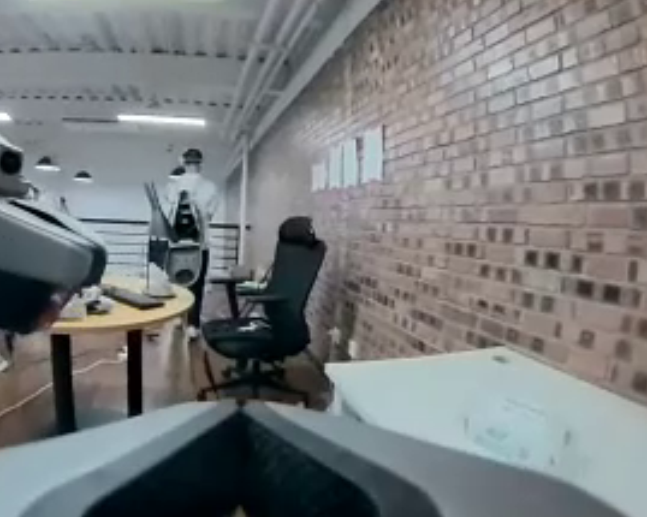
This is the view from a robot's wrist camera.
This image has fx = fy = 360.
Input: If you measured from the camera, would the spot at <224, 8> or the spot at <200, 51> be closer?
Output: the spot at <224, 8>
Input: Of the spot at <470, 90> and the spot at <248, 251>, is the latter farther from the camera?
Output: yes
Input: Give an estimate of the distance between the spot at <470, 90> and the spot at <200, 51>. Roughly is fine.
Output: around 3.3 m
